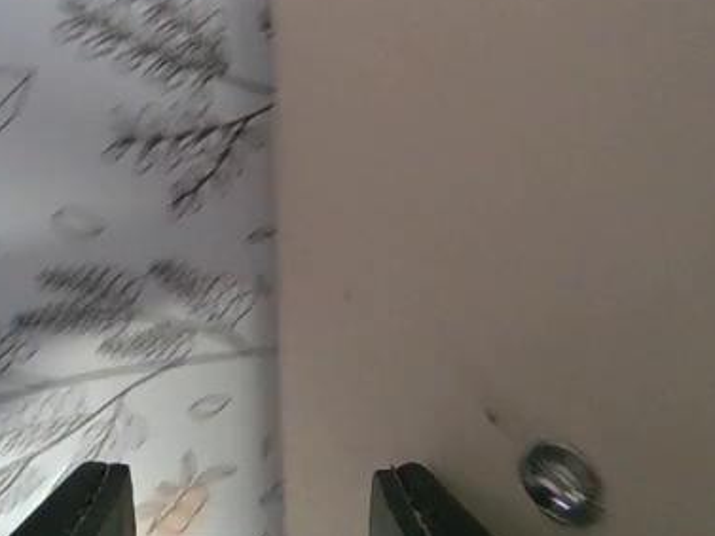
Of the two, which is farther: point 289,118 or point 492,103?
point 289,118

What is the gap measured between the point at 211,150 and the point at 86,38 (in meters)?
0.024

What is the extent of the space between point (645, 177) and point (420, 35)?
3.0 centimetres

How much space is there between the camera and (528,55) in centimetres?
7.7

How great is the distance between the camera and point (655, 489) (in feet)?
0.253

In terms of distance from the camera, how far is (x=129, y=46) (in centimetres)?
10.2

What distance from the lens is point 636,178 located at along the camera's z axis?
72mm

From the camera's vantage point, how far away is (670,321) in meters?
0.072

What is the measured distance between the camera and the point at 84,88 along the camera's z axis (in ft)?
0.327

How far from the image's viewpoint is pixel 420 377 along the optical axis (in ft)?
0.326

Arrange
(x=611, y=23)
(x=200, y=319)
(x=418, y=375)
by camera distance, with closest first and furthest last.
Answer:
1. (x=611, y=23)
2. (x=418, y=375)
3. (x=200, y=319)

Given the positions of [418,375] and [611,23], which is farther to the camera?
[418,375]

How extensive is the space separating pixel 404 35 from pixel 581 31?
0.076ft

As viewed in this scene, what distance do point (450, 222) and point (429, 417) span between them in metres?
0.024

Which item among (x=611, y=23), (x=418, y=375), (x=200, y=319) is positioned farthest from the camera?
(x=200, y=319)

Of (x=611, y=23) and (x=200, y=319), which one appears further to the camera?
(x=200, y=319)

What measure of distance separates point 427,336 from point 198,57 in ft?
0.159

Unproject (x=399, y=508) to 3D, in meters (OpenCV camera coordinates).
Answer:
(0.004, 0.024, 0.086)

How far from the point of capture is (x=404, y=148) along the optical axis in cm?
9.4

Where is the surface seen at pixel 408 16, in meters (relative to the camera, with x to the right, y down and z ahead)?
(0.005, -0.027, 0.089)

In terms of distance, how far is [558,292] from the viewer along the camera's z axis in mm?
80

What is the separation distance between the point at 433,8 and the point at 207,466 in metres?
0.078

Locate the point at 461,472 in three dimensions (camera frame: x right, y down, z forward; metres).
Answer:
(0.011, 0.023, 0.096)
